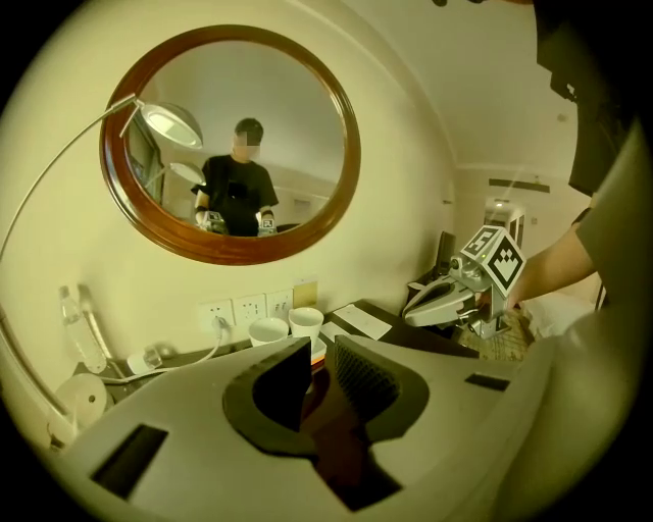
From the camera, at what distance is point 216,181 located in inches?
11.61

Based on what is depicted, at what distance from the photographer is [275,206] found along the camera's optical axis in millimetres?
399

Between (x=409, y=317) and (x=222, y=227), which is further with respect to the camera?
(x=222, y=227)

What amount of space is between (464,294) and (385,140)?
86.5 cm

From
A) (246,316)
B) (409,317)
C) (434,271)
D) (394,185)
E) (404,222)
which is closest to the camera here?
(409,317)

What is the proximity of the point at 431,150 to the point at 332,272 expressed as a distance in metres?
1.701

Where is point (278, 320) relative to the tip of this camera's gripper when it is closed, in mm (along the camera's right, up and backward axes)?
(-111, -90, -220)

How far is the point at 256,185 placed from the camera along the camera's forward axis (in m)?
0.354

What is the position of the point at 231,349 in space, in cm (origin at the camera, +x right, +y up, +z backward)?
(-26.3, -26.2, -36.5)

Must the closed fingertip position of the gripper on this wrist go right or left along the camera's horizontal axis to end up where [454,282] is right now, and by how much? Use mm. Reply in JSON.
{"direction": "right", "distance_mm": 193}

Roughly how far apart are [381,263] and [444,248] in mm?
861

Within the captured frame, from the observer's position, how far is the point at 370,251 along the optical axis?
0.740m

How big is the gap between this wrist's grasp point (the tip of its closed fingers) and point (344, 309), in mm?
567

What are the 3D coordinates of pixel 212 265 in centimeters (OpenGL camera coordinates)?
(-27.1, -1.8, -33.2)

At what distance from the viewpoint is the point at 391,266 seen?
91.9cm

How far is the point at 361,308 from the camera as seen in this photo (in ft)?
2.171

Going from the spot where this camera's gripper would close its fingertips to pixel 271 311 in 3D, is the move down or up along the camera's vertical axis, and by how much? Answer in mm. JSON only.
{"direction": "down", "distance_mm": 114}

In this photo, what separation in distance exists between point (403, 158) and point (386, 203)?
0.400 meters

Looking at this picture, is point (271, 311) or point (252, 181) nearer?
point (252, 181)

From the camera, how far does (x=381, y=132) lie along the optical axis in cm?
63.6

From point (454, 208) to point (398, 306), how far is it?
2791 millimetres

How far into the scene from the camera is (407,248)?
1.051 m

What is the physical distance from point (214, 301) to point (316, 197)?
1.402 feet

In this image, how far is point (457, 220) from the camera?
2515mm

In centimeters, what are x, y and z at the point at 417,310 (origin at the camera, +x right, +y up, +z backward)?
(13.1, -7.3, -18.7)

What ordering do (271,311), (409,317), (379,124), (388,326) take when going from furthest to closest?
1. (379,124)
2. (388,326)
3. (271,311)
4. (409,317)

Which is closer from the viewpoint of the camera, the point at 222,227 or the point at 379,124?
the point at 222,227
